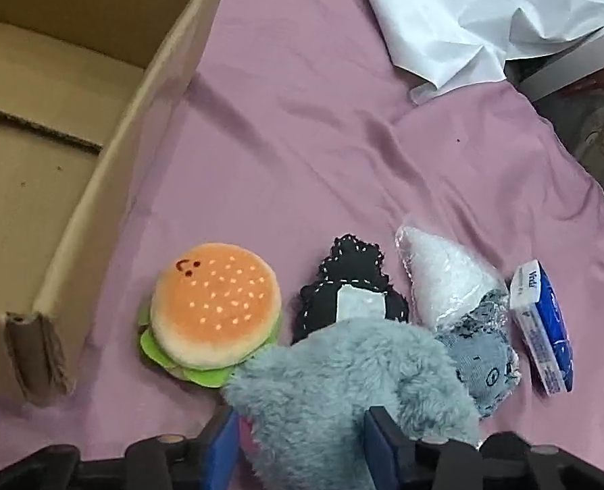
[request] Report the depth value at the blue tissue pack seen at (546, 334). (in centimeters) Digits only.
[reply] 26.6
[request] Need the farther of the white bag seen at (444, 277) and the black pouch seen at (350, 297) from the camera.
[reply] white bag
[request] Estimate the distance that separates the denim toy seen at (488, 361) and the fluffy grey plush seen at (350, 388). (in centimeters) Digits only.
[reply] 11.4
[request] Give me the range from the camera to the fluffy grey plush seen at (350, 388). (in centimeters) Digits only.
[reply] 16.1
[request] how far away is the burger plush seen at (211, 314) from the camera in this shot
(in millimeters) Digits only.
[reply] 184
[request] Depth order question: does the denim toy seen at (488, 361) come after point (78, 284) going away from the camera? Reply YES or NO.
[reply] YES
